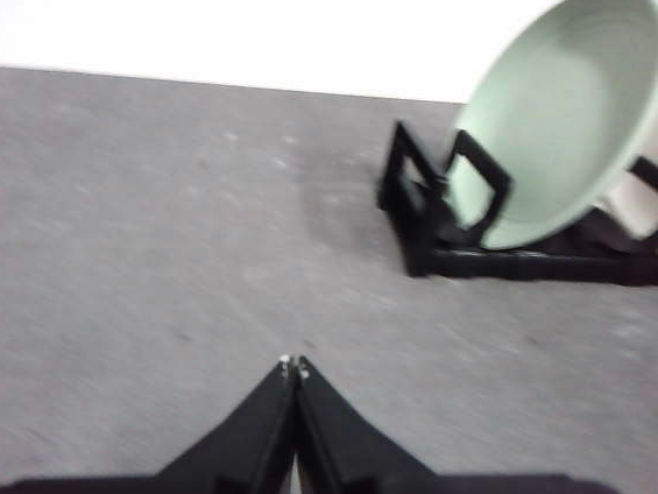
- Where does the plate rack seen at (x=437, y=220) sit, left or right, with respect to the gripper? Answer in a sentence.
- To bring the tool in line with the plate rack seen at (x=437, y=220), nudge it right.
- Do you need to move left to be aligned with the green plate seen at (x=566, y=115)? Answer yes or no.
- No
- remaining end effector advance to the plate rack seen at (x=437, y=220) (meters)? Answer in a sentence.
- Only counting the approach direction, the plate rack seen at (x=437, y=220) is forward of the fingertip plane by 0.240 m.
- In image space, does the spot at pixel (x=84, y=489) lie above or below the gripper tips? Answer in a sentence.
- The spot at pixel (x=84, y=489) appears below the gripper tips in the shot.
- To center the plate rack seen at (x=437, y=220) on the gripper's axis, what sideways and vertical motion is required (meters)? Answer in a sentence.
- The alignment correction needed for the plate rack seen at (x=437, y=220) in the end effector's frame is 0.099 m right and 0.026 m down.
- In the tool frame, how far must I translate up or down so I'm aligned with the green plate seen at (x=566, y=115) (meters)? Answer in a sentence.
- In the gripper's own frame, the vertical correction needed to align with the green plate seen at (x=566, y=115) is 0.039 m up.
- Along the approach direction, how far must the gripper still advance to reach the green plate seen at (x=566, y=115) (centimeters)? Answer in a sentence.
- The fingertips would come level with the green plate seen at (x=566, y=115) after a forward move of 29.3 cm.
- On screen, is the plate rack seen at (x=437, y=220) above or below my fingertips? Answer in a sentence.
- The plate rack seen at (x=437, y=220) appears above the fingertips in the picture.
